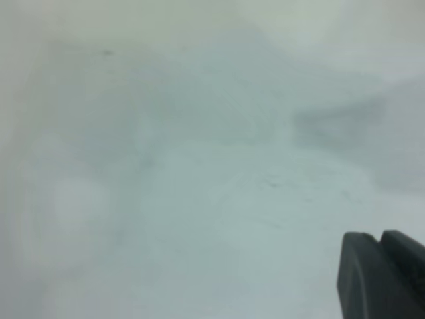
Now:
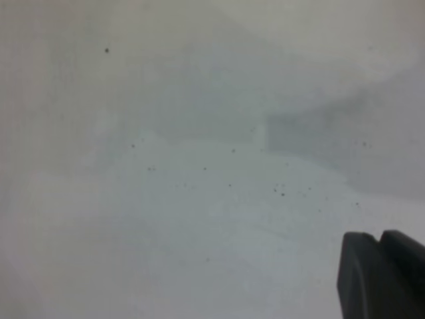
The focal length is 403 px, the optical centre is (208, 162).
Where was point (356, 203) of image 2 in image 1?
[344, 192]
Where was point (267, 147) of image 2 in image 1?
[255, 139]
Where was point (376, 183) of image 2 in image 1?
[362, 172]
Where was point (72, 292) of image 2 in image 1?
[81, 283]
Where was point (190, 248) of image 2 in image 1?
[188, 239]
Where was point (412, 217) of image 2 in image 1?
[400, 205]
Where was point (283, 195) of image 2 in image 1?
[272, 185]
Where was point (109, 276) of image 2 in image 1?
[114, 267]
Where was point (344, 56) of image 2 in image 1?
[323, 48]
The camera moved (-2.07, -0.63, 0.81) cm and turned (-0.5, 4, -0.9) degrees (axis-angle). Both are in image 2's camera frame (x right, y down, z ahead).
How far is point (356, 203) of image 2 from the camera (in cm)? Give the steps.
Same point in image 1: (344, 192)
Lens distortion: small
With the camera's turn undone = (344, 192) rotated by (0.5, -4, 0.9) degrees = (313, 190)
Disparity in x = 313 - 356 = -43 px
Pixels from centre = 313 - 208 = 105 px
Depth = (focal length * move right - pixels from centre * move ahead) / disparity = (403 * (-2.07) - 105 * 0.81) / (-43) = (-834.21 - 85.05) / (-43) = -919.26 / (-43) = 21.4 cm
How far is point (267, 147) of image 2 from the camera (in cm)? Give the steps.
Same point in image 1: (255, 139)
Lens distortion: small
With the camera's turn undone = (255, 139) rotated by (0.5, -4, 0.9) degrees = (227, 136)
Disparity in x = 227 - 267 = -40 px
Pixels from centre = 227 - 208 = 19 px
Depth = (focal length * move right - pixels from centre * move ahead) / disparity = (403 * (-2.07) - 19 * 0.81) / (-40) = (-834.21 - 15.39) / (-40) = -849.6 / (-40) = 21.2 cm
